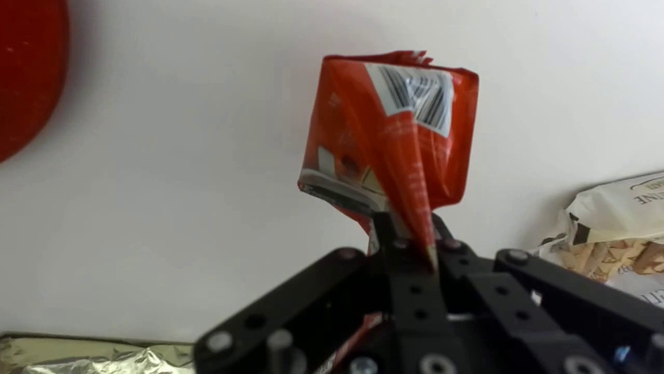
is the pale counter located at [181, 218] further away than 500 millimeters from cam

no

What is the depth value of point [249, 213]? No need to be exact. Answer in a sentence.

From where the picture was taken, point [249, 213] is about 284 millimeters away.

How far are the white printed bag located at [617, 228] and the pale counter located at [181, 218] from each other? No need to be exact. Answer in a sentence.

The Euclidean distance from the white printed bag located at [617, 228] to the pale counter located at [181, 218] measures 312 millimeters.

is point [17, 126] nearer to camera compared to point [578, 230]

yes

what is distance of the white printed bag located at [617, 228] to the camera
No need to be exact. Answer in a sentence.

The scene depth at the white printed bag located at [617, 228] is 269 millimeters.

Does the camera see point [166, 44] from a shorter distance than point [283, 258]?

yes

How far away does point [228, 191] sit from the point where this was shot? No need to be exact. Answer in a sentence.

In this image, the depth of point [228, 191] is roughly 268 millimeters.

